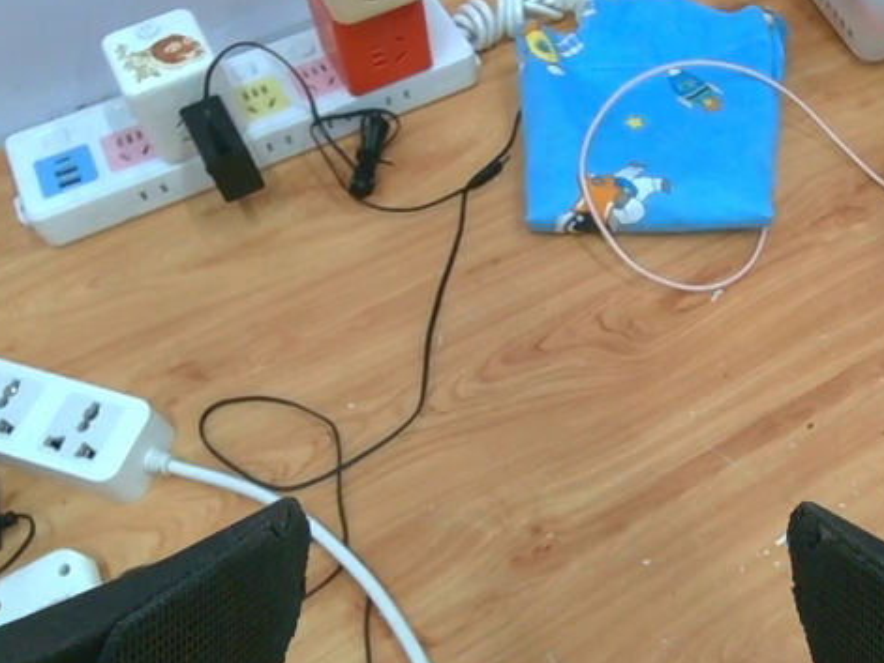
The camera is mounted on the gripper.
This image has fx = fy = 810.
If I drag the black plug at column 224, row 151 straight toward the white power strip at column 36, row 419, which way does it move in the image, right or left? Left.
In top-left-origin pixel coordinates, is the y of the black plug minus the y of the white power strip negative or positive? Negative.
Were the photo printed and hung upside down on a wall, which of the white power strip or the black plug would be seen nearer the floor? The black plug.
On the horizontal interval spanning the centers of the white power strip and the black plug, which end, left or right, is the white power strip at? Left.
